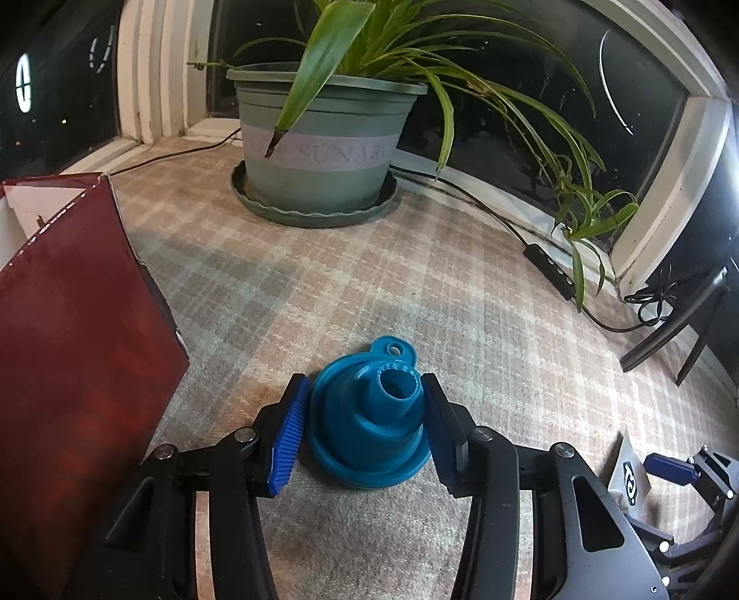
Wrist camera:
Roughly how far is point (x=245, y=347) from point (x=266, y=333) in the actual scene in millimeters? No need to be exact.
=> 14
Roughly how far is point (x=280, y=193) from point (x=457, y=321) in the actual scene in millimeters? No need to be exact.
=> 154
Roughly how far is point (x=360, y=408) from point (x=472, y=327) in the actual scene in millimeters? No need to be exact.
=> 107
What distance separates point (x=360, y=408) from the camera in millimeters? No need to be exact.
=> 98
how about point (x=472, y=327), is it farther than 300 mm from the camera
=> nope
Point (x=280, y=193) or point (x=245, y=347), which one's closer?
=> point (x=245, y=347)
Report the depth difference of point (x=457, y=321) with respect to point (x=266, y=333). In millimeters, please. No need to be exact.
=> 31
